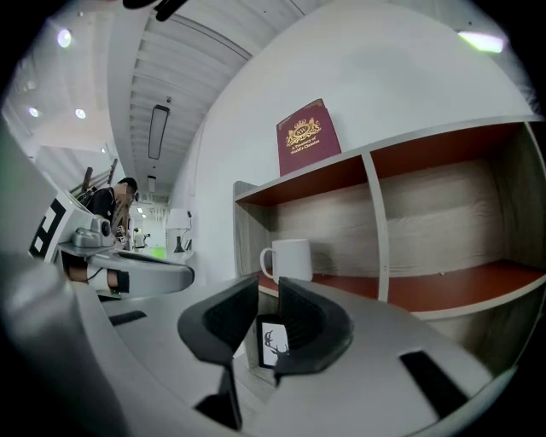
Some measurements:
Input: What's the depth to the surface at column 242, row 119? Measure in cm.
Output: 63.9
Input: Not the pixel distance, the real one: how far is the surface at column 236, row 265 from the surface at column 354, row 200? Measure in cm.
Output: 32.5
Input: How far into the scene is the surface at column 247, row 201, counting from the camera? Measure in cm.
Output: 34.3
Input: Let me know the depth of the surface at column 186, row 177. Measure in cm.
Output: 162.7
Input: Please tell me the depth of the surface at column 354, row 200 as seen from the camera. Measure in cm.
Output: 25.8
